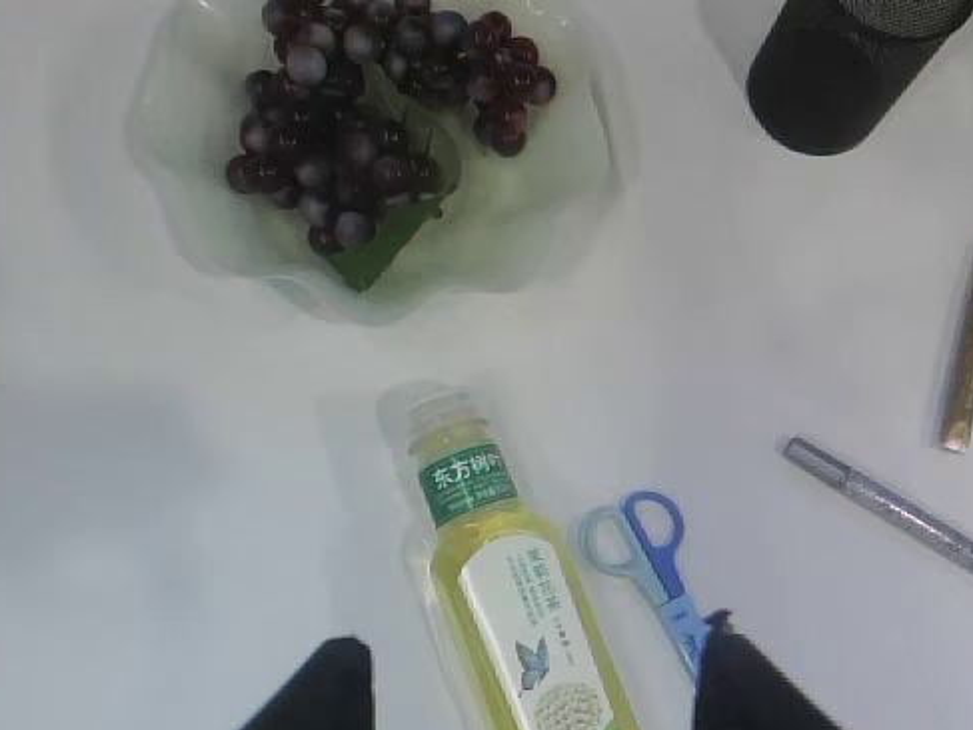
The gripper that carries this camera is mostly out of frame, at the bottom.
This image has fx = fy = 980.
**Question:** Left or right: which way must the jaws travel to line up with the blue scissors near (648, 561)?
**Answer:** To bring the tool in line with the blue scissors near (648, 561), nudge it right.

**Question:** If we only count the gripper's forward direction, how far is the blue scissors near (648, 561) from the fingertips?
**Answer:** The gripper's remaining advance to be level with the blue scissors near (648, 561) is 33.3 cm.

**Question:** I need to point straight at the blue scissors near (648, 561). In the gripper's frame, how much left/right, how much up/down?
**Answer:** The sideways and vertical offset from the gripper's axis to the blue scissors near (648, 561) is 6.0 cm to the right and 15.5 cm down.

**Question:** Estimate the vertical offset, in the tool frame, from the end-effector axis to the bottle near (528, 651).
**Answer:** The up/down move of the end effector in its own frame that lines it up with the bottle near (528, 651) is 15.6 cm down.

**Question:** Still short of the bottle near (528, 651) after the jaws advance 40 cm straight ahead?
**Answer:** No.

